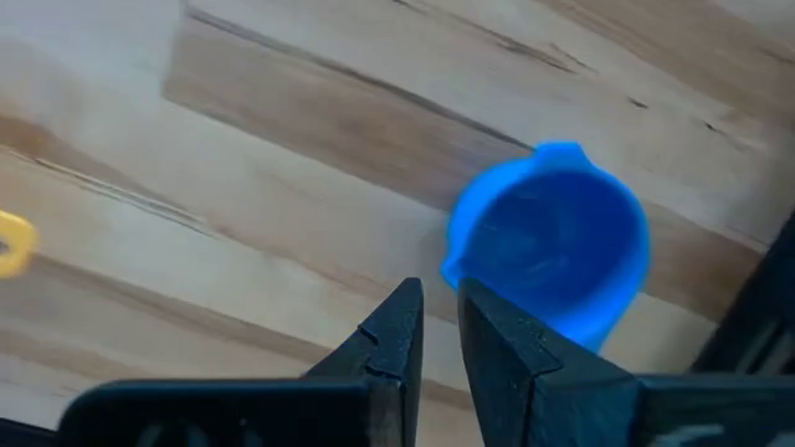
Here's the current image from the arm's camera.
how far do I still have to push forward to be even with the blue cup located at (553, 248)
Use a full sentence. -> To be level with the blue cup located at (553, 248), the gripper must still advance 0.084 metres.
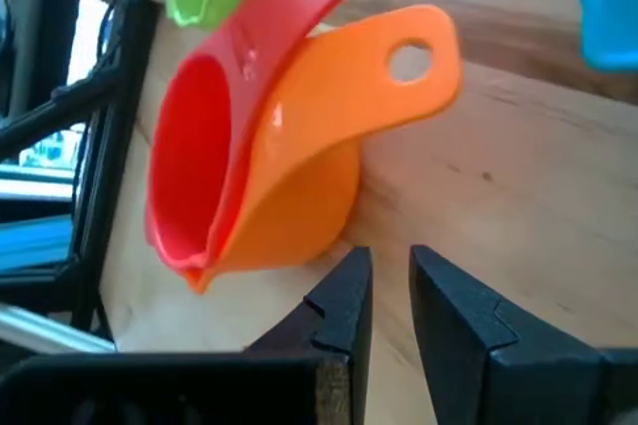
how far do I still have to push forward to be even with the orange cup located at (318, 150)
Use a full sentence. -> To be level with the orange cup located at (318, 150), the gripper must still advance 0.010 metres.
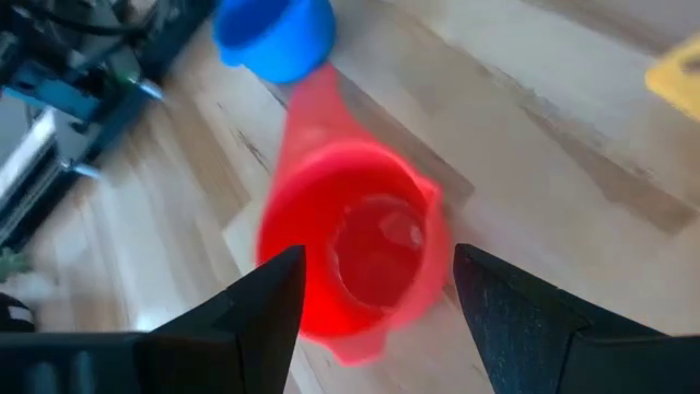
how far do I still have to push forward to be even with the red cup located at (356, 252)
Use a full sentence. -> To be level with the red cup located at (356, 252), the gripper must still advance 0.066 metres.
